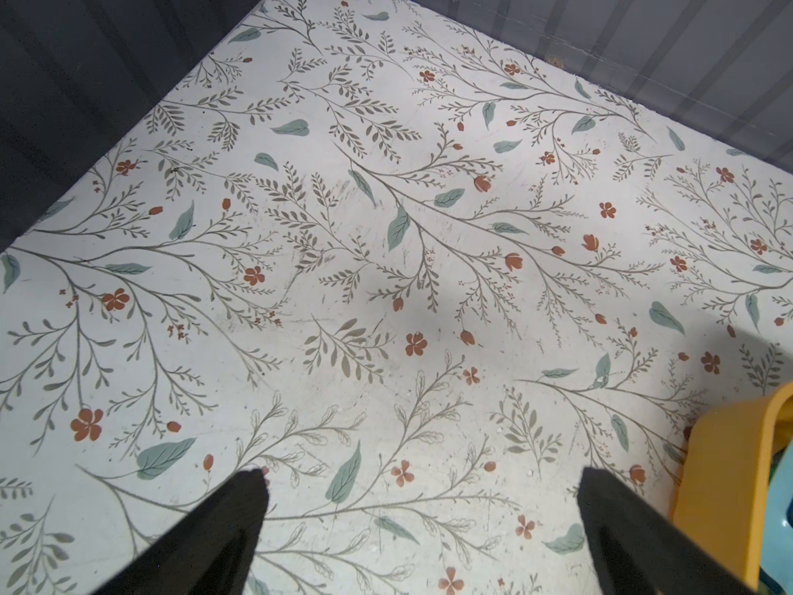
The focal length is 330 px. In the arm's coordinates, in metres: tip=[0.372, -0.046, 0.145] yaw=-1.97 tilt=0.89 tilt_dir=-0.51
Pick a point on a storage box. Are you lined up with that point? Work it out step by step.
Storage box: pixel (724, 464)
Where the gripper would land, going straight down: (391, 467)
Gap right in the picture ≈ 0.191 m
Gap up in the picture ≈ 0.001 m
Picture right, in the arm's axes = (cos(yaw), sin(yaw)) = (cos(-1.97), sin(-1.97)) = (-0.389, -0.921)
Picture up, in the arm's axes = (-sin(yaw), cos(yaw)) = (0.921, -0.389)
Move = gap right · picture right + gap up · picture up = 0.191 · (-0.389, -0.921) + 0.001 · (0.921, -0.389) = (-0.073, -0.176) m
Target = tip + move = (0.372, -0.046) + (-0.073, -0.176) = (0.299, -0.222) m
Distance to move = √((-0.073)² + (-0.176)²) = 0.191 m
Lined up (within 0.02 m)? 0.191 ≥ 0.02, so no
